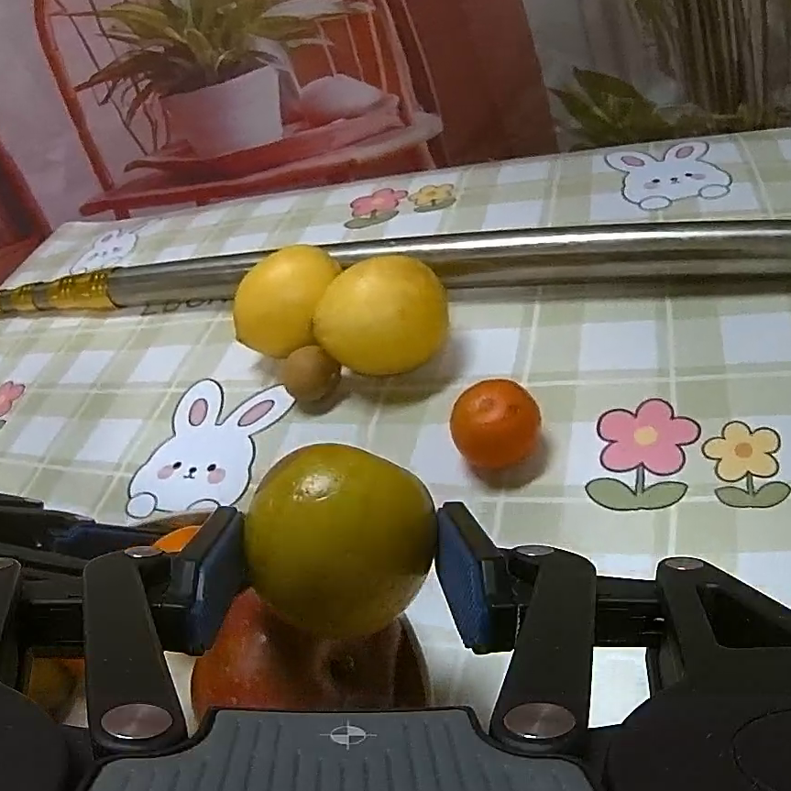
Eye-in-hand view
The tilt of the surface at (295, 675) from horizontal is 50 deg.
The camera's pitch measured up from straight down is 49 deg.
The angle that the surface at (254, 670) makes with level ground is 33 deg.
